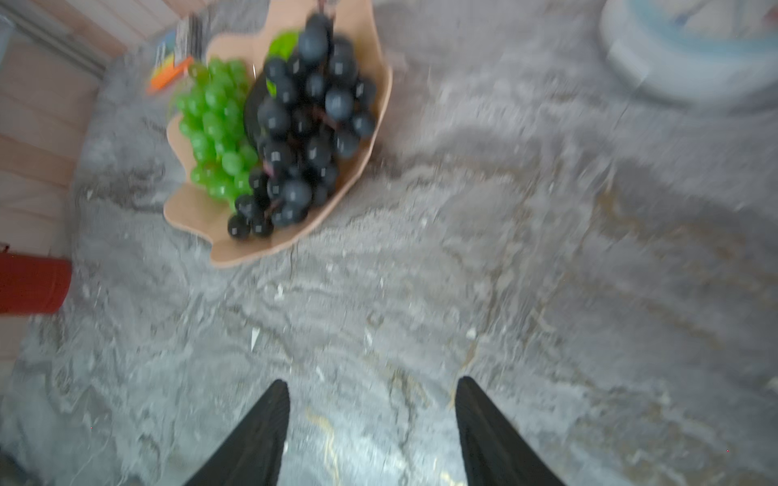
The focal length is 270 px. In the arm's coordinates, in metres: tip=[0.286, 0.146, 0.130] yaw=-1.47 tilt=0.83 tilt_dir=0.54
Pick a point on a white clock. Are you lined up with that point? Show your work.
White clock: pixel (690, 50)
Where the gripper would land if lowered vertically: (445, 355)
Error right in the image ≈ 0.153 m
Error up in the image ≈ 0.161 m
Image right, in the arm's axes = (cos(yaw), sin(yaw)) = (cos(-1.47), sin(-1.47)) = (0.101, -0.995)
Image up, in the arm's axes = (-sin(yaw), cos(yaw)) = (0.995, 0.101)
Move = error right * image right + error up * image up = 0.153 * (0.101, -0.995) + 0.161 * (0.995, 0.101) = (0.176, -0.136) m
Target = tip + move = (0.286, 0.146) + (0.176, -0.136) = (0.462, 0.010) m
Distance to move = sqrt(0.176^2 + (-0.136)^2) = 0.222 m
Lined up (within 0.02 m)? 0.222 >= 0.02, so no
